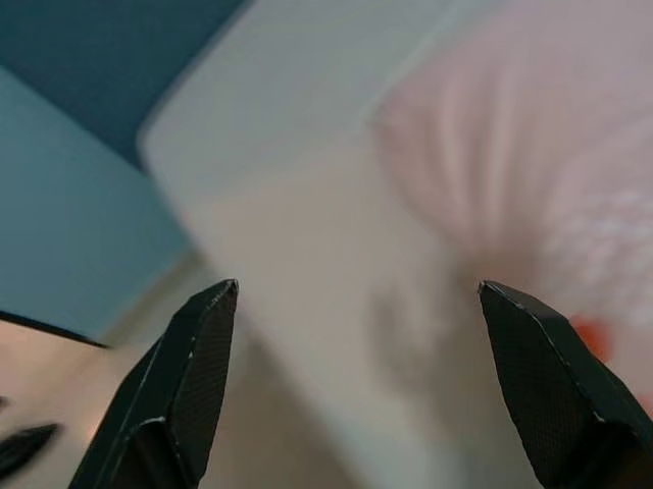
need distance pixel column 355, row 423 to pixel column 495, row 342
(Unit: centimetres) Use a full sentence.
The distance from pixel column 355, row 423 to pixel column 495, row 342 is 24.1 cm.
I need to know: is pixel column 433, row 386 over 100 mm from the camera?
yep
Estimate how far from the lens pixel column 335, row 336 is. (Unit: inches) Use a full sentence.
Seen from the camera, pixel column 335, row 336 lies at a depth of 13.8 in.
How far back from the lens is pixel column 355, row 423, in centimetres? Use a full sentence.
The depth of pixel column 355, row 423 is 31.5 cm.
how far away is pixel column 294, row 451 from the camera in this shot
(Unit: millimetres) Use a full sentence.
In this image, the depth of pixel column 294, row 451 is roughly 783 mm.
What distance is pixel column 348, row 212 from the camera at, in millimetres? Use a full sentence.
Pixel column 348, row 212 lies at roughly 405 mm from the camera.
